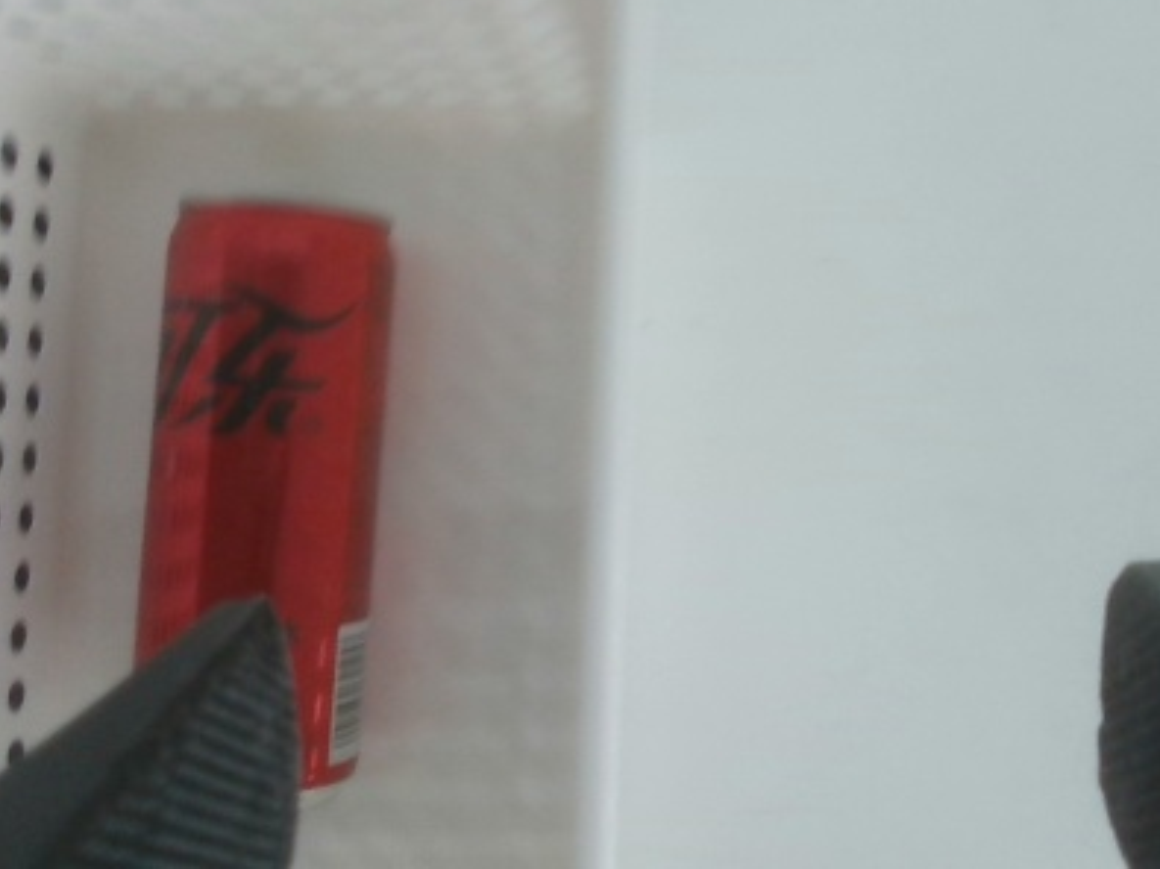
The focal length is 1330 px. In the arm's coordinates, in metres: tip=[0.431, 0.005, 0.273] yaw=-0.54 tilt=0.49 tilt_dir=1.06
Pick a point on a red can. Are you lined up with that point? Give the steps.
Red can: at (280, 271)
Going straight down, the gripper lands at: (712, 568)
Gap right in the image ≈ -0.095 m
Gap up in the image ≈ 0.073 m
Image right, in the arm's axes = (cos(yaw), sin(yaw)) = (cos(-0.54), sin(-0.54)) = (0.858, -0.514)
Image up, in the arm's axes = (-sin(yaw), cos(yaw)) = (0.514, 0.858)
Move = gap right × image right + gap up × image up = -0.095 × (0.858, -0.514) + 0.073 × (0.514, 0.858) = (-0.044, 0.111) m
New position = tip + move = (0.431, 0.005) + (-0.044, 0.111) = (0.387, 0.116) m
Distance to move = √((-0.044)² + 0.111²) = 0.119 m
Lined up (within 0.02 m)? 0.119 ≥ 0.02, so no
